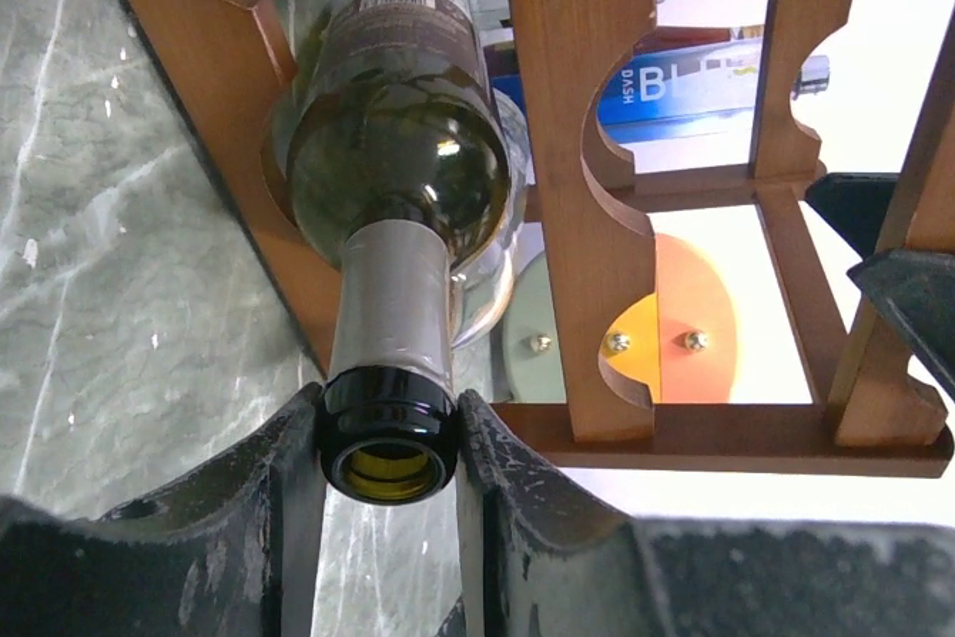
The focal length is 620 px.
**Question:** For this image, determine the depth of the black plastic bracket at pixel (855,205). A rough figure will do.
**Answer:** 9 in.

